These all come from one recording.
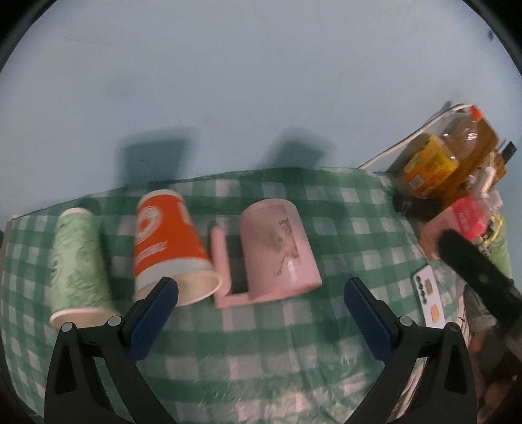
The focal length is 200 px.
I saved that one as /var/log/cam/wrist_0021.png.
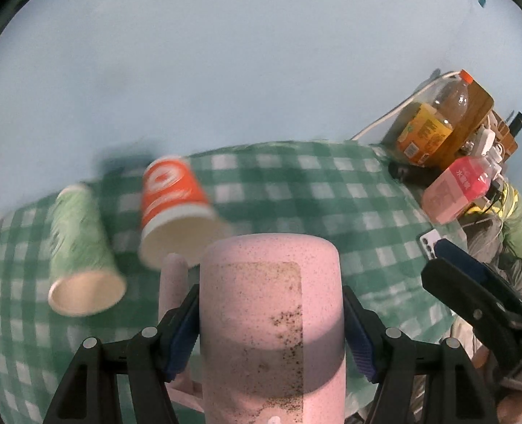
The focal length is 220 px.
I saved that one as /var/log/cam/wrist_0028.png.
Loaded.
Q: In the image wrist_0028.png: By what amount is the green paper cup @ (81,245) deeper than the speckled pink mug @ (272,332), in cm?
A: 8.4
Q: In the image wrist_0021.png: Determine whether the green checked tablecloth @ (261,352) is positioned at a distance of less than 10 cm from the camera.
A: nope
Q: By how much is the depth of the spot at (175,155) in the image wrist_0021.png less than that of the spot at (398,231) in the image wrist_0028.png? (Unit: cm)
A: 7.9
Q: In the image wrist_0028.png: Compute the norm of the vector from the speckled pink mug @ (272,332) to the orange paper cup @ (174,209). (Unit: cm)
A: 14.5
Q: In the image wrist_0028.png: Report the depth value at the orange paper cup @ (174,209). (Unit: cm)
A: 18.2
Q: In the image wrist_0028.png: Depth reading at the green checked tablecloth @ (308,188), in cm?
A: 33.2
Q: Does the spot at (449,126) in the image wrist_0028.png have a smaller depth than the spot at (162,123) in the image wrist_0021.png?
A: nope
